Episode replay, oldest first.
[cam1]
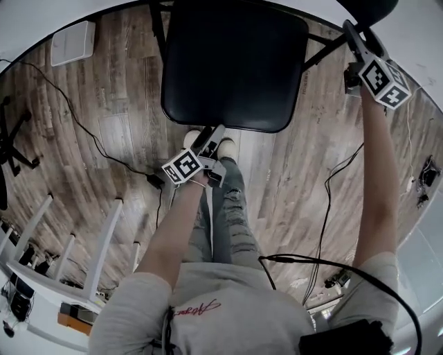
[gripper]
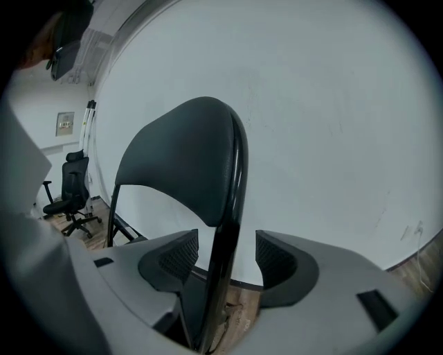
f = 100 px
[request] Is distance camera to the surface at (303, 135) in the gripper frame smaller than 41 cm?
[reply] Yep.
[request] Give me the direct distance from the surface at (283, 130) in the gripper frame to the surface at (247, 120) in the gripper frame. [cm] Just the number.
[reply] 8.4
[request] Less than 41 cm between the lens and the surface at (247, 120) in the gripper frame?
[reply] Yep.
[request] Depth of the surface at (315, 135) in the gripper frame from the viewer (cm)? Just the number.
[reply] 17.1
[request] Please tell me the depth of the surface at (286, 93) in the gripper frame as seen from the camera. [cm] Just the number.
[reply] 18.0
